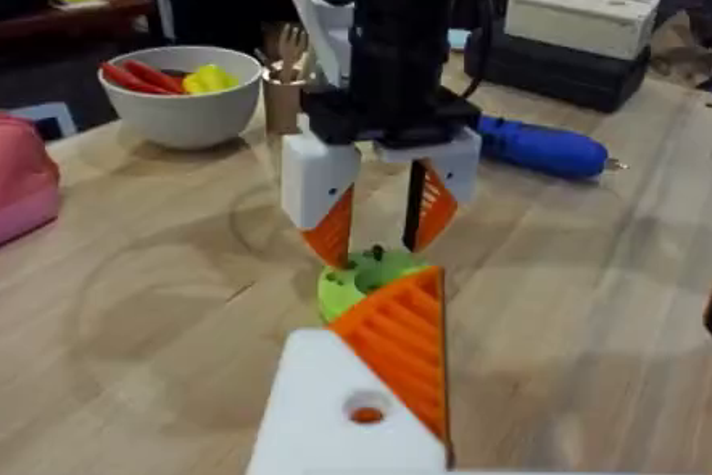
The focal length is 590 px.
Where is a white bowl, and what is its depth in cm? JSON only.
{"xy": [192, 121], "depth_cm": 55.5}
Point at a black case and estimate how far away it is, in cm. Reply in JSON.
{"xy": [593, 81], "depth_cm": 76.5}
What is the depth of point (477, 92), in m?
0.810
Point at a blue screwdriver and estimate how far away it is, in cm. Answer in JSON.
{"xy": [553, 152], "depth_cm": 59.8}
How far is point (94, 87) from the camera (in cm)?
186.8
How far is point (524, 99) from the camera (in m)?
0.801
